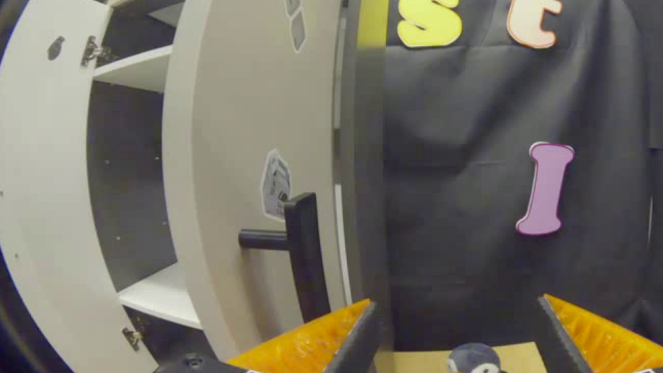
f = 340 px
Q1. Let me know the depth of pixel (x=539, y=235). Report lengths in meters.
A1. ~0.747 m.

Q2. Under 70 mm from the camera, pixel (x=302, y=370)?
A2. Nope.

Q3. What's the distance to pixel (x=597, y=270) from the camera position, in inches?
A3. ~27.0 in.

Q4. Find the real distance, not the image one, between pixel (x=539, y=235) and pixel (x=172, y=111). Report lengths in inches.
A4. ~35.6 in.

